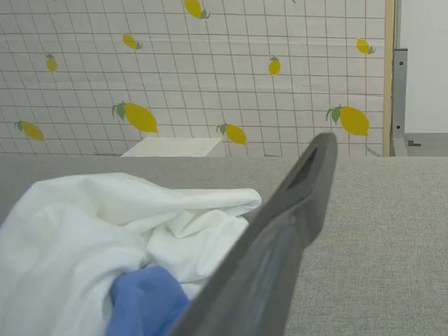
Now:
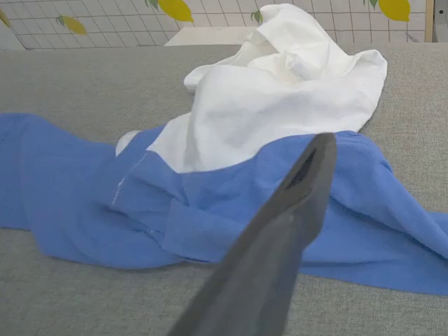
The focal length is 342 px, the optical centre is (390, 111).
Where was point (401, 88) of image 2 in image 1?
[349, 198]
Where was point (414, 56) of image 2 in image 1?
[364, 169]
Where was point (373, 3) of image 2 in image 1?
[335, 119]
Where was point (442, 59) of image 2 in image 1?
[389, 172]
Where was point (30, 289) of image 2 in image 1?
out of view
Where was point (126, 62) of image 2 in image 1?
[88, 171]
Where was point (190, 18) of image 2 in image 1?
[154, 129]
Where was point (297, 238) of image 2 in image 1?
on the gripper
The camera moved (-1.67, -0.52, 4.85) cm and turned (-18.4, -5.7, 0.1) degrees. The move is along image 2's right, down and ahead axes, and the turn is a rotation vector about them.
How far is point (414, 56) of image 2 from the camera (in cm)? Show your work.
Match in image 1: (364, 169)
Lens distortion: small
Corrected for the turn = (364, 169) rotated by (18.4, 5.7, -0.1) degrees = (398, 58)
Disparity in x = 398 - 414 = -16 px
Pixels from centre = 398 - 390 = 8 px
Depth = (focal length · move right - pixels from centre · move ahead) / disparity = (342 · (-1.67) - 8 · 4.85) / (-16) = (-571.14 - 38.8) / (-16) = -609.94 / (-16) = 38.1 cm
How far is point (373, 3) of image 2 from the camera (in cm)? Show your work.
Match in image 1: (335, 119)
Lens distortion: small
Corrected for the turn = (335, 119) rotated by (18.4, 5.7, -0.1) degrees = (368, 7)
Disparity in x = 368 - 373 = -5 px, too small to triangulate
Depth ≈ 87.2 cm
